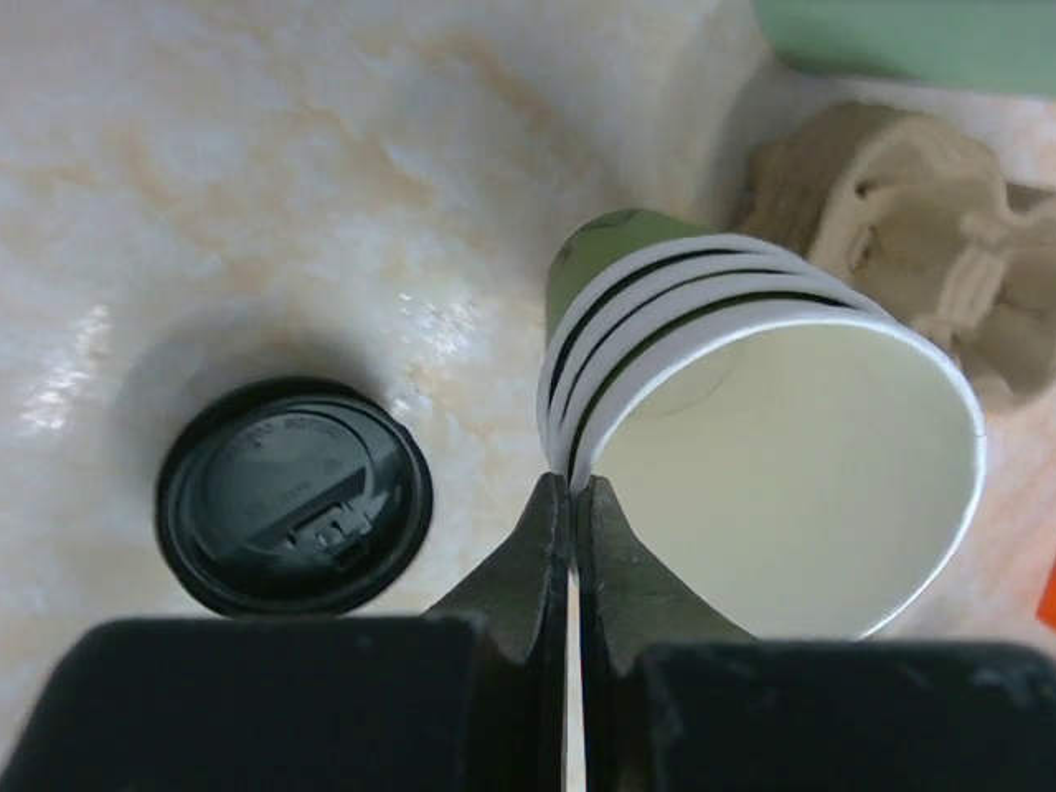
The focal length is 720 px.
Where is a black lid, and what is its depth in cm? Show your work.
Location: (294, 487)
Opposite edges: (157, 498), (430, 493)
Apparent span = √((430 − 157)² + (498 − 493)²) = 273 px
Actual span ≈ 9.3 cm
Depth = focal length × actual span ÷ apparent span = 720 × 9.3 ÷ 273 = 24.5 cm
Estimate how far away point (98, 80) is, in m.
0.203
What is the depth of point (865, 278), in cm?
32.7
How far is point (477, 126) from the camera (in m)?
0.260
